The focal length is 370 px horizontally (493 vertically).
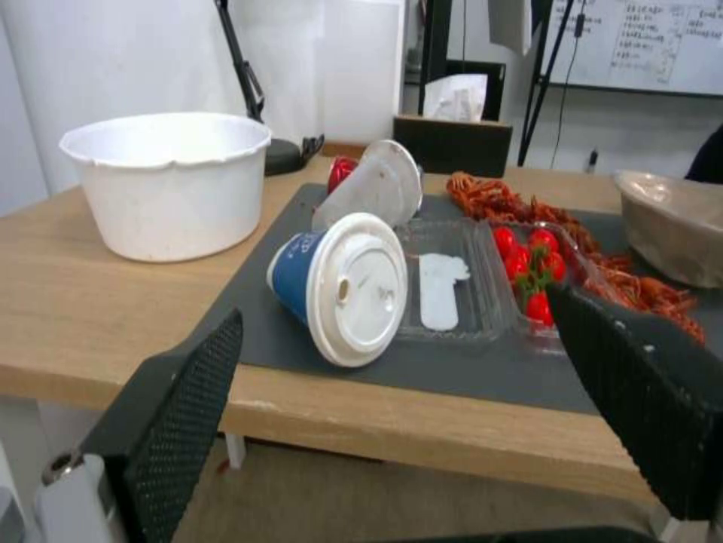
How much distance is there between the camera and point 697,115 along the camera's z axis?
238.1 cm

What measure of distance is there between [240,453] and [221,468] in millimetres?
64

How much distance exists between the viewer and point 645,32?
212.4cm

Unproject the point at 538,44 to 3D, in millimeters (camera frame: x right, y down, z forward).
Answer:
(1089, -1040, 2212)

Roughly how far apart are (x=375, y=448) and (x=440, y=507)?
0.966 metres

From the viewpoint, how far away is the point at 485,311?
1.087 feet

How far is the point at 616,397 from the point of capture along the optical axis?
8.7 centimetres

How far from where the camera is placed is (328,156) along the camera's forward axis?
2.594ft

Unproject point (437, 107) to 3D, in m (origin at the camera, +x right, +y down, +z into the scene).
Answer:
(0.158, -0.248, 0.732)

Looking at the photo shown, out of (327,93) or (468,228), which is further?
(327,93)

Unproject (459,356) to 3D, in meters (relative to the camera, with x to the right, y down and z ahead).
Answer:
(0.081, 0.050, 0.297)

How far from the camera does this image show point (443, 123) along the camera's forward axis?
0.686 meters

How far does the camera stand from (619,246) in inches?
18.95

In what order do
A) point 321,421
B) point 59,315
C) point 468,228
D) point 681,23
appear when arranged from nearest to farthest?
point 321,421, point 59,315, point 468,228, point 681,23

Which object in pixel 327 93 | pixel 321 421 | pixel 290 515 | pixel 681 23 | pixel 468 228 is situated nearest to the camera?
pixel 321 421

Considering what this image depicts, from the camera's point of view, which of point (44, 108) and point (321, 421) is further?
point (44, 108)

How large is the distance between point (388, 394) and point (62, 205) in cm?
53.6

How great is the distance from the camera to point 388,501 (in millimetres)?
1087

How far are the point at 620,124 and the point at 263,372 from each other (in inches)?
117.36

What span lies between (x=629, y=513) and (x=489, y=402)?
1185mm

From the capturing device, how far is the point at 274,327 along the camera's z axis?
321 millimetres

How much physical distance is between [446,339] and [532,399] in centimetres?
7.0
